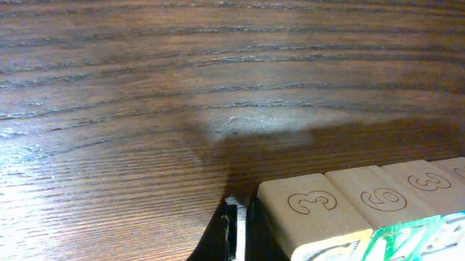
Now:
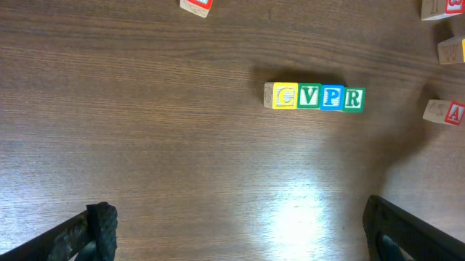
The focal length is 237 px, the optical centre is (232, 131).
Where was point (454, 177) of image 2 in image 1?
out of view
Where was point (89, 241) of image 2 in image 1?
on the gripper
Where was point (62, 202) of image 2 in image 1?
out of view
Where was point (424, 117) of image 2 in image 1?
out of view
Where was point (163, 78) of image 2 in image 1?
out of view
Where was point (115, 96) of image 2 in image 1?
out of view
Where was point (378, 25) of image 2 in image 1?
out of view
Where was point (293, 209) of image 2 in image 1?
out of view
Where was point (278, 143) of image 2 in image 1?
out of view
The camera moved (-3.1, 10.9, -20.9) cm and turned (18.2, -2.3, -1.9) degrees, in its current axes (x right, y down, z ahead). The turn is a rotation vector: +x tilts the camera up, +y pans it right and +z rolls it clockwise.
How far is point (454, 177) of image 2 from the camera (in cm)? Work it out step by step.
In image 1: out of view, so can't triangulate
Estimated depth ≈ 39.4 cm
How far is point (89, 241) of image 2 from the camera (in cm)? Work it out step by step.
In image 1: it moves with the camera, so can't triangulate
Estimated depth ≈ 7.7 cm
